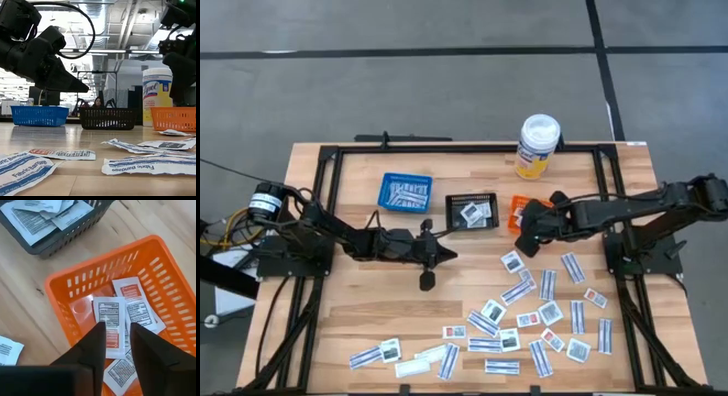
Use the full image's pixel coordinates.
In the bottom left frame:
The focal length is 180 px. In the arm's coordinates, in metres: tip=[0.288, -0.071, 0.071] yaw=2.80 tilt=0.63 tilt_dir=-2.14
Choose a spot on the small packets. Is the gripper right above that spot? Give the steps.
Small packets: at (128, 317)
Spot straight below the gripper: (98, 334)
Offset right in the picture ≈ 0.032 m
Offset up in the picture ≈ 0.018 m
Picture right, in the arm's axes = (cos(yaw), sin(yaw)) = (cos(2.80), sin(2.80)) = (-0.942, 0.335)
Picture up, in the arm's axes = (-sin(yaw), cos(yaw)) = (-0.335, -0.942)
Move = offset right × picture right + offset up × picture up = 0.032 × (-0.942, 0.335) + 0.018 × (-0.335, -0.942) = (-0.036, -0.006) m
Goal = tip + move = (0.288, -0.071) + (-0.036, -0.006) = (0.252, -0.077) m
Distance to move = √((-0.036)² + (-0.006)²) = 0.036 m
Lined up (within 0.02 m)? 0.036 ≥ 0.02, so no
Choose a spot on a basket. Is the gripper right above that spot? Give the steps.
Basket: at (183, 325)
Spot straight below the gripper: (98, 334)
Offset right in the picture ≈ 0.082 m
Offset up in the picture ≈ 0.008 m
Picture right, in the arm's axes = (cos(yaw), sin(yaw)) = (cos(2.80), sin(2.80)) = (-0.942, 0.335)
Picture up, in the arm's axes = (-sin(yaw), cos(yaw)) = (-0.335, -0.942)
Move = offset right × picture right + offset up × picture up = 0.082 × (-0.942, 0.335) + 0.008 × (-0.335, -0.942) = (-0.080, 0.020) m
Goal = tip + move = (0.288, -0.071) + (-0.080, 0.020) = (0.208, -0.051) m
Distance to move = √((-0.080)² + 0.020²) = 0.082 m
Lined up (within 0.02 m)? 0.082 ≥ 0.02, so no
